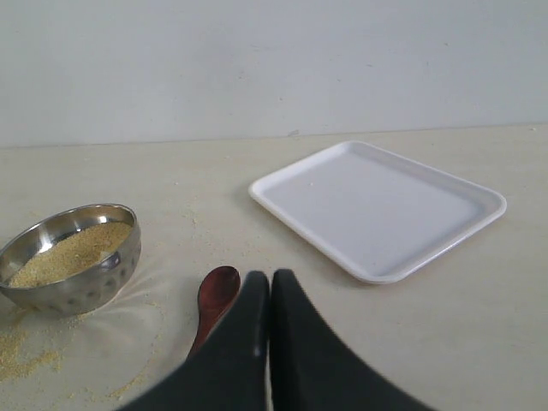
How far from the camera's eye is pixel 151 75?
2.378ft

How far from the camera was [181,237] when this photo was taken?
50.9cm

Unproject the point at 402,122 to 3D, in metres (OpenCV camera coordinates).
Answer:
(0.200, -0.101, 0.649)

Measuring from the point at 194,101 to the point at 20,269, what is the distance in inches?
15.60

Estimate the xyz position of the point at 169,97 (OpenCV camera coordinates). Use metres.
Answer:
(-0.180, -0.158, 0.739)

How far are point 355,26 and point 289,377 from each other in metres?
0.59

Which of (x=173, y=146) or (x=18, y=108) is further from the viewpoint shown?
(x=18, y=108)

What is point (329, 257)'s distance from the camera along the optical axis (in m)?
0.42

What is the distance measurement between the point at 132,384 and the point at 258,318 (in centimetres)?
30.5

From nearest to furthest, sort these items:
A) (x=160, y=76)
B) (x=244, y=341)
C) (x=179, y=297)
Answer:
(x=244, y=341)
(x=179, y=297)
(x=160, y=76)

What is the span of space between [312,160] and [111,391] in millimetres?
382

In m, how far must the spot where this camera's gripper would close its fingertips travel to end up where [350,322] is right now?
0.26

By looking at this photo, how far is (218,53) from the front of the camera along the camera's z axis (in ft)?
2.20

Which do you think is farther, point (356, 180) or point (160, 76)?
point (160, 76)

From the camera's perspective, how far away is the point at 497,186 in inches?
19.20

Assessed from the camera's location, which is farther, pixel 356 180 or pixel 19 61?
pixel 19 61

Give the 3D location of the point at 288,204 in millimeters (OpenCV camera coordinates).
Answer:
(21, 21, 527)

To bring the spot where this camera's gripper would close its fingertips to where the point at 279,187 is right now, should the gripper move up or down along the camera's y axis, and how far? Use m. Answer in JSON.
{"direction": "up", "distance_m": 0.033}

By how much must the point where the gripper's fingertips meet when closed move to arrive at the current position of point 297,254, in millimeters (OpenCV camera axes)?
(27, 39, 323)

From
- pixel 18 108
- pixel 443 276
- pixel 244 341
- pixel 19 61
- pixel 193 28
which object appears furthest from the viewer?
pixel 18 108

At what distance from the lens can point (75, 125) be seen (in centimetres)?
83.2

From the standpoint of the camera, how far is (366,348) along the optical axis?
331 mm

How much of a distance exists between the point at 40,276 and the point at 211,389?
1.387ft

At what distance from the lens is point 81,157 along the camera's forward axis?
0.80m

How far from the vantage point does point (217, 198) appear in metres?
0.58

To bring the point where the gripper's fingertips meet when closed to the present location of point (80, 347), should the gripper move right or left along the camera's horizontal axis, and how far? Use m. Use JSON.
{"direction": "left", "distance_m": 0.173}

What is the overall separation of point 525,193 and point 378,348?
0.867 ft
